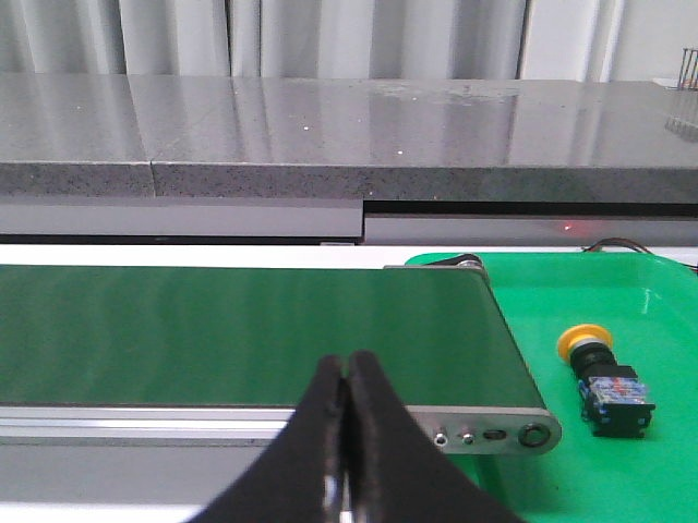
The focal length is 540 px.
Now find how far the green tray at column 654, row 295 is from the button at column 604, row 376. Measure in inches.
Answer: 7.5in or so.
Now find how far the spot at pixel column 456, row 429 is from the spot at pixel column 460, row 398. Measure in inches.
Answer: 0.7in or so.
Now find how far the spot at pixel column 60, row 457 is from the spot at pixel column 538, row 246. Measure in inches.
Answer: 19.7in or so.
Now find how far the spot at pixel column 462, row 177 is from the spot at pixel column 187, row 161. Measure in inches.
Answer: 11.3in or so.
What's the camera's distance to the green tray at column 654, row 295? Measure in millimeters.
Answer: Roughly 500mm.
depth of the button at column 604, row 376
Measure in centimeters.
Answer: 35.4cm.
